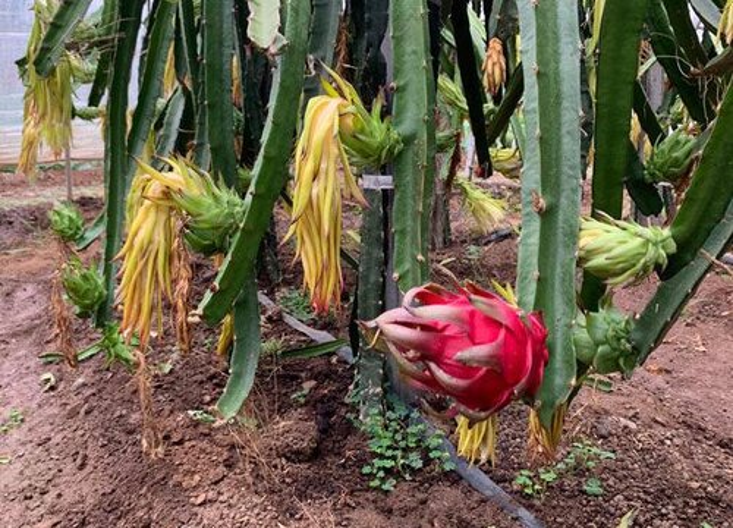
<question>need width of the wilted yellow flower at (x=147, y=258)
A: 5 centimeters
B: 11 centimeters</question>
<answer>A</answer>
